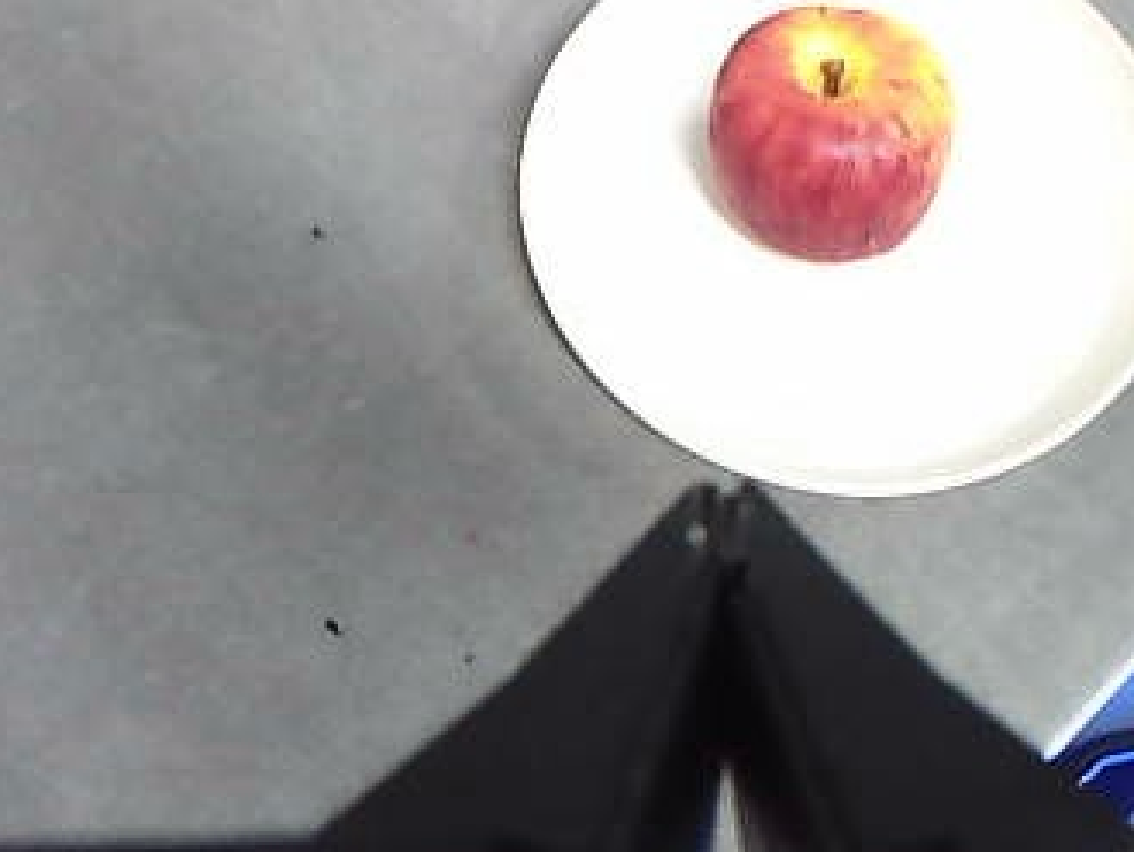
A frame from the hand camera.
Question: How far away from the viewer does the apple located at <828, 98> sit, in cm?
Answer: It's roughly 44.5 centimetres from the lens.

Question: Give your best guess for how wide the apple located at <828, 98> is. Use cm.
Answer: Close to 6.9 centimetres.

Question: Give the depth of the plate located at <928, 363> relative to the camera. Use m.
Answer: Somewhere near 0.462 metres.

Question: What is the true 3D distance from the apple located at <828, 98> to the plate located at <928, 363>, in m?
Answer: About 0.085 metres apart.

